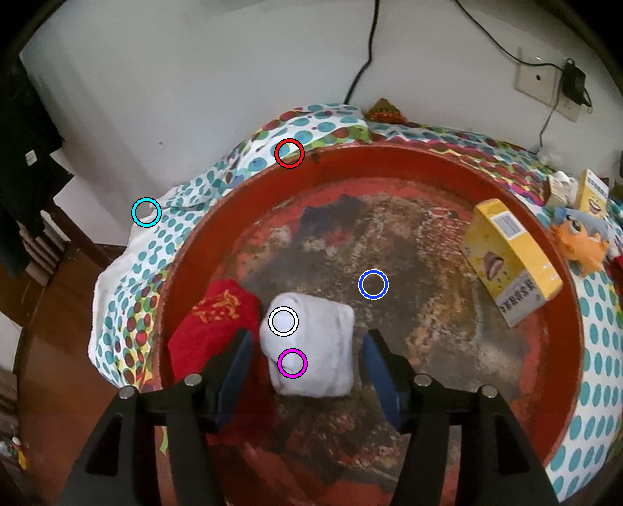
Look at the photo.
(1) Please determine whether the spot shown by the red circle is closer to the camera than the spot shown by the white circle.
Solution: No
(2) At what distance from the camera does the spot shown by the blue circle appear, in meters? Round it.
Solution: 0.17
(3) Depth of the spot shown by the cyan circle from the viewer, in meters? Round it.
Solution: 0.72
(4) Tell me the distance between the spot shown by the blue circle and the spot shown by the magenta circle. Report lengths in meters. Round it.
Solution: 0.09
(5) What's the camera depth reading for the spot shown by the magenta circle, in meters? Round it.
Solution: 0.11
